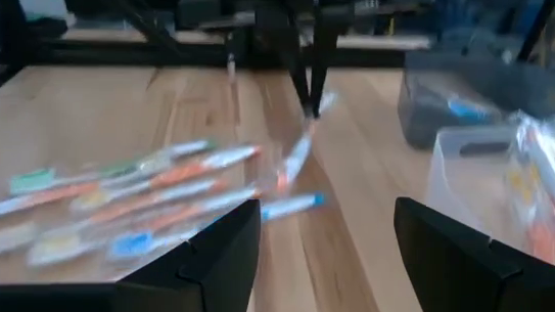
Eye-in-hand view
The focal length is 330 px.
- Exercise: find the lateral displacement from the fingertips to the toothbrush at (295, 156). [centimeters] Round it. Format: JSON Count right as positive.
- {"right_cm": -2}
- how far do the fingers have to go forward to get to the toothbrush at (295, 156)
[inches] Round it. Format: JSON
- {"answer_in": 10}
